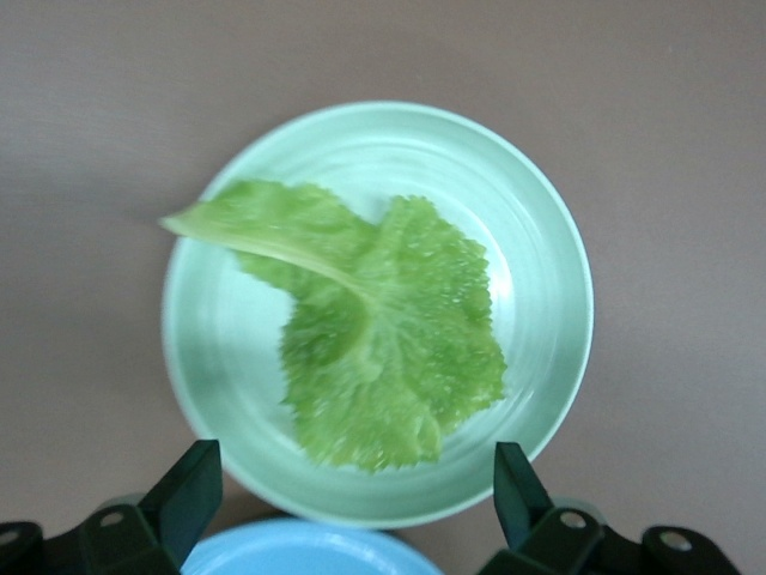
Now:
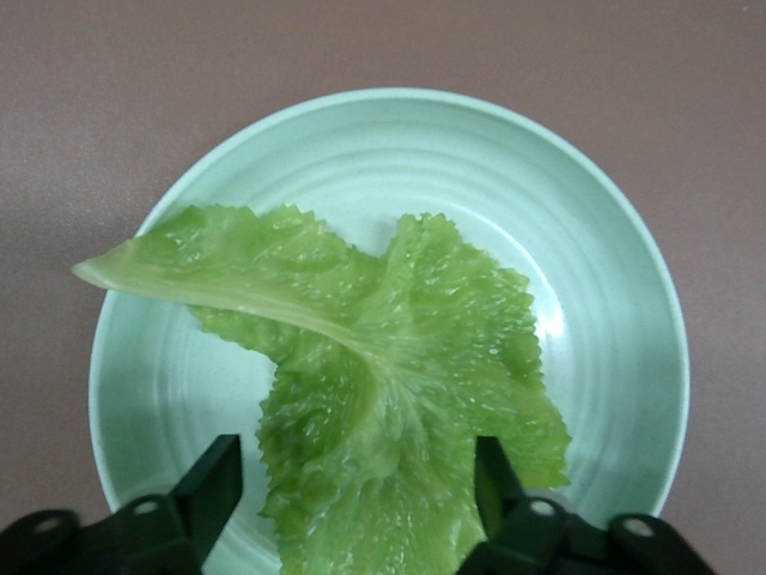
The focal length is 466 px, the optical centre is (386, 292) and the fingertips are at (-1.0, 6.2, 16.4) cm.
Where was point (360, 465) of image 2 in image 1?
[353, 373]
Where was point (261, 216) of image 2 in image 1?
[291, 189]
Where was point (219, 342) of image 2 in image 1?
[256, 280]
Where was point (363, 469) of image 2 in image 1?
[355, 376]
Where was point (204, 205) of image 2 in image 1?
[250, 179]
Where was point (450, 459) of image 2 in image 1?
[419, 376]
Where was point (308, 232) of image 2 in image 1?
[325, 204]
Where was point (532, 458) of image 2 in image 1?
[477, 379]
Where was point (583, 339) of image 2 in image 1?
[523, 297]
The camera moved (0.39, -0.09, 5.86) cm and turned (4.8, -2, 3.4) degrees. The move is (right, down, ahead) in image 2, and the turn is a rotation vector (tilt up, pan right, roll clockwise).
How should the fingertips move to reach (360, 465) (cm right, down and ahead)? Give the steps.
In image 1: (353, 373)
Lens distortion: small
Without the rotation = (353, 373) rotated by (-4.8, 2, -3.4) degrees = (375, 415)
Disparity in y = 415 - 465 = -50 px
Pixels from centre = 415 - 292 = 123 px
Depth = (focal length · move down - pixels from centre · move ahead) / disparity = (466 · (-0.09) - 123 · 5.86) / (-50) = (-41.94 - 720.78) / (-50) = -762.72 / (-50) = 15.3 cm
Right of the camera = (x - centre x) · depth / focal length = (360 - 386) · 15.3 / 466 = -0.9 cm
Down from the camera = (y - centre y) · depth / focal length = (465 - 292) · 15.3 / 466 = 5.7 cm
Offset = (right, down, depth) - fingertips = (-0.9, 5.7, 15.3) - (-1.0, 6.2, 16.4) = (0.1, -0.5, -1.1) cm
Between the fingers? yes
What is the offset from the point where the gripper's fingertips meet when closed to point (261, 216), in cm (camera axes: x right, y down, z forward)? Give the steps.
In image 1: (291, 189)
Lens distortion: small
Without the rotation = (291, 189) rotated by (-4.8, 2, -3.4) degrees = (304, 235)
Disparity in x = 304 - 261 = 43 px
Pixels from centre = 304 - 386 = -82 px
Depth = (focal length · move right - pixels from centre · move ahead) / disparity = (466 · 0.39 - (-82) · 5.86) / 43 = (181.74 - (-480.52)) / 43 = 662.26 / 43 = 15.4 cm
Right of the camera = (x - centre x) · depth / focal length = (261 - 386) · 15.4 / 466 = -4.1 cm
Down from the camera = (y - centre y) · depth / focal length = (216 - 292) · 15.4 / 466 = -2.5 cm
Offset = (right, down, depth) - fingertips = (-4.1, -2.5, 15.4) - (-1.0, 6.2, 16.4) = (-3.1, -8.7, -1.0) cm
Between the fingers? no
